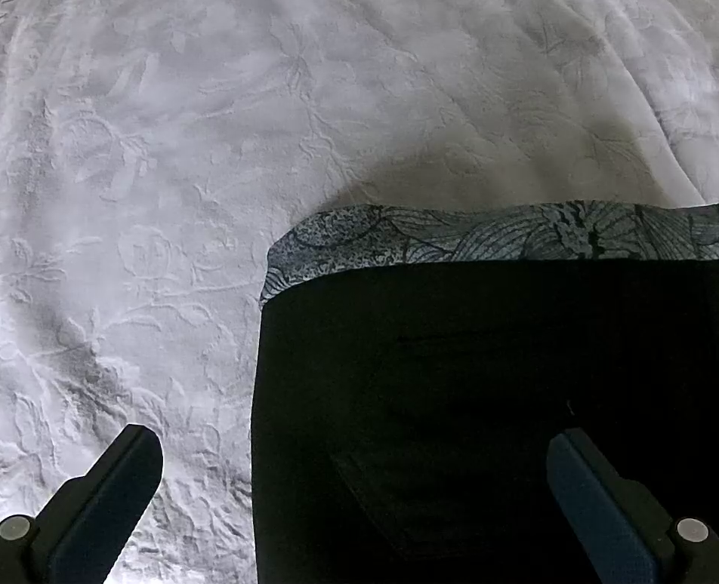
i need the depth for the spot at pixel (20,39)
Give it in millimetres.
about 323 mm
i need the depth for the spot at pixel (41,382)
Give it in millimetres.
about 246 mm
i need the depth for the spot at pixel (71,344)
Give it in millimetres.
about 256 mm
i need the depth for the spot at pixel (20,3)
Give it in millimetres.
about 338 mm
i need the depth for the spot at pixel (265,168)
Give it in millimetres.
about 279 mm
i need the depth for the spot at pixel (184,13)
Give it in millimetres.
about 309 mm
